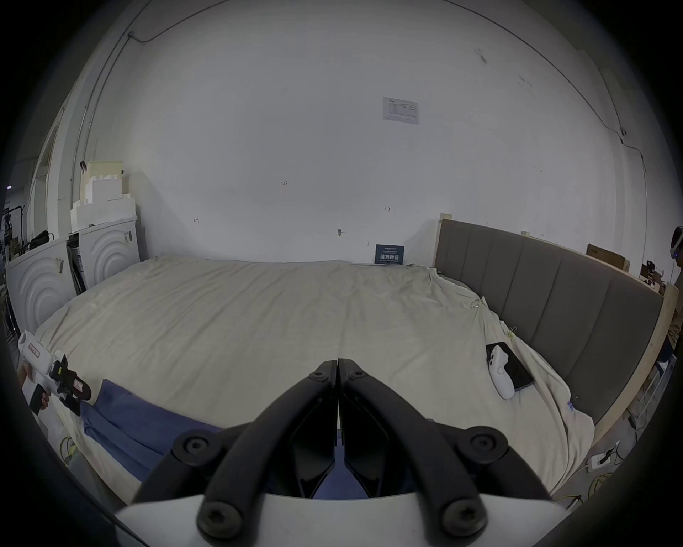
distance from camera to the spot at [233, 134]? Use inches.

37

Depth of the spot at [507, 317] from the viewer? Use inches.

19

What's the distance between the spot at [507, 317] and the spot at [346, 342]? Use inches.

20

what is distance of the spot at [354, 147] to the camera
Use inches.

39

